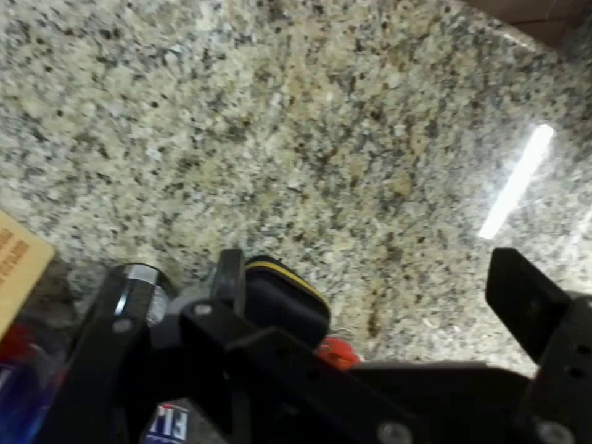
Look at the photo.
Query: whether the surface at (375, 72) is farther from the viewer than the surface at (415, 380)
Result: yes
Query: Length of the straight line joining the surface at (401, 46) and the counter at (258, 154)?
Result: 15.0 centimetres
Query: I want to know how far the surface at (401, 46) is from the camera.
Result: 38.1 centimetres
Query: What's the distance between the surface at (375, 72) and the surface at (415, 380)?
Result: 33.5 centimetres
